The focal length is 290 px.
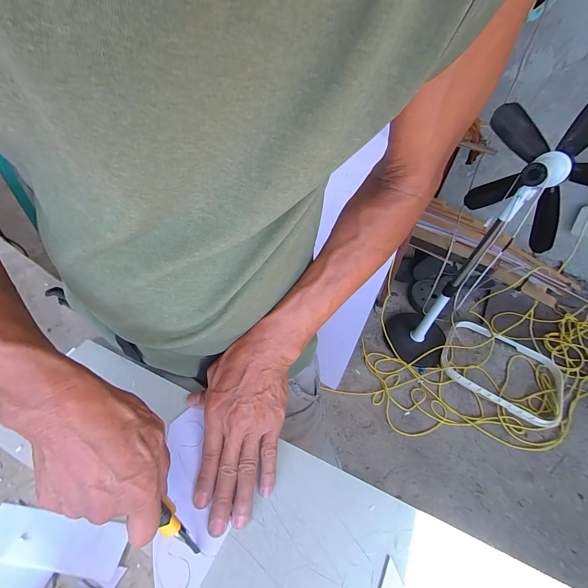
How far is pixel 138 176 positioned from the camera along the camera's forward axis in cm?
16.0

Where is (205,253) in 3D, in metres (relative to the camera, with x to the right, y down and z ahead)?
(-0.064, -0.029, 0.205)

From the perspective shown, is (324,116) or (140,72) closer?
(140,72)

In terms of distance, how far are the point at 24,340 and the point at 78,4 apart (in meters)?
0.194

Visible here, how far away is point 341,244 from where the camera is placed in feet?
0.977

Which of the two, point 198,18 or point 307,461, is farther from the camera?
point 307,461

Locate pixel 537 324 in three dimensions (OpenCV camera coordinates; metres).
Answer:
(1.167, 0.147, 1.370)

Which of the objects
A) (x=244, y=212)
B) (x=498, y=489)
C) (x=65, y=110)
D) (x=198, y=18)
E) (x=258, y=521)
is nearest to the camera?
(x=198, y=18)

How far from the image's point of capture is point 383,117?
166 millimetres

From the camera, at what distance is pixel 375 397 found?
1129 millimetres

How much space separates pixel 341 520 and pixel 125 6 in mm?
389

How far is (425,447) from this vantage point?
102.0 centimetres

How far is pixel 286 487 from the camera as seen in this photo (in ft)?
0.971

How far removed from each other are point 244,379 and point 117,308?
5.30 inches

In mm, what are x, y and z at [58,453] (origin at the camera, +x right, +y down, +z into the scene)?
(-160, 108, 194)

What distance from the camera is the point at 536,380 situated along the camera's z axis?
1.201 metres

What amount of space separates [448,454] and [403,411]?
0.641 ft

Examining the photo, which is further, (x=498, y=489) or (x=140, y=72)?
(x=498, y=489)

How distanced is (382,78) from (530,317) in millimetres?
1560

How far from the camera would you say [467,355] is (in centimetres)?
127.1

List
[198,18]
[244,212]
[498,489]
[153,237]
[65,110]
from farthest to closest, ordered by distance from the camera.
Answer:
[498,489], [153,237], [244,212], [65,110], [198,18]

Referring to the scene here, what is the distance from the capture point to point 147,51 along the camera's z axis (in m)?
0.120

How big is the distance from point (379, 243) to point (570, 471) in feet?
4.438
